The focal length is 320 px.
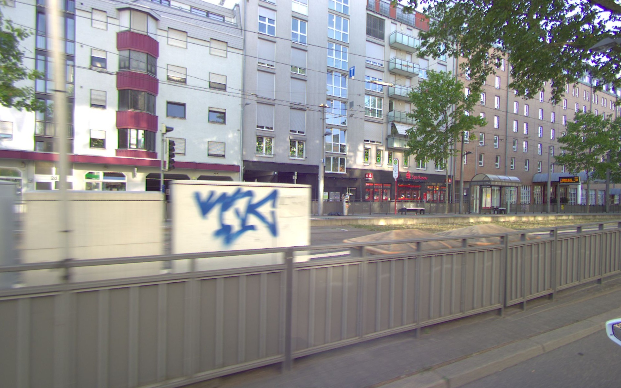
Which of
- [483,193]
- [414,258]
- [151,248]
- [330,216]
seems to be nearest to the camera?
[151,248]

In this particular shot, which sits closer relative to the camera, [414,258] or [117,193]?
[414,258]

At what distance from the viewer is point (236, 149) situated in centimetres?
2792

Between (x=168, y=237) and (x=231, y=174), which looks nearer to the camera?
(x=168, y=237)

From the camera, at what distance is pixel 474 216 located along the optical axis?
2131 centimetres

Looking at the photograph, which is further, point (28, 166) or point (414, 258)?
point (28, 166)

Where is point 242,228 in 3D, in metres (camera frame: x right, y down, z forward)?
(-0.56, 0.24, 2.53)

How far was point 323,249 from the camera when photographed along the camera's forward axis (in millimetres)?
9517

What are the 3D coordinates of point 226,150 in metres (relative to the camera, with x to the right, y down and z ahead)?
(-7.47, -3.79, 27.46)

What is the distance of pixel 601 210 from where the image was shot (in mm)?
36942

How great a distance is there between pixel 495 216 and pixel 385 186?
15.8 m

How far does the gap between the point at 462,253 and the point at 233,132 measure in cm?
2644

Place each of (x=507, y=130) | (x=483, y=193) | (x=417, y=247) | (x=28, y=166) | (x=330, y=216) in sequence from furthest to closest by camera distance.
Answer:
(x=507, y=130), (x=483, y=193), (x=28, y=166), (x=330, y=216), (x=417, y=247)

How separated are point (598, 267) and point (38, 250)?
703cm

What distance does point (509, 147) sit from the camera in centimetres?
4871

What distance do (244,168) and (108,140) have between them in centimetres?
1036

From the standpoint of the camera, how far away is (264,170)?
29.3 meters

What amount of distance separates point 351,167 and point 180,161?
55.5 ft

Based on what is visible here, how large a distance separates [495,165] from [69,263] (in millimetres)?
52069

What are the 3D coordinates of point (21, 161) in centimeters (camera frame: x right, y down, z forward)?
(-1912, -218, 2090)

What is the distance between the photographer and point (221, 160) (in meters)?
27.3

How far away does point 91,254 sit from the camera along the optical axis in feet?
6.87

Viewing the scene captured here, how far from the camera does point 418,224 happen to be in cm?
1774
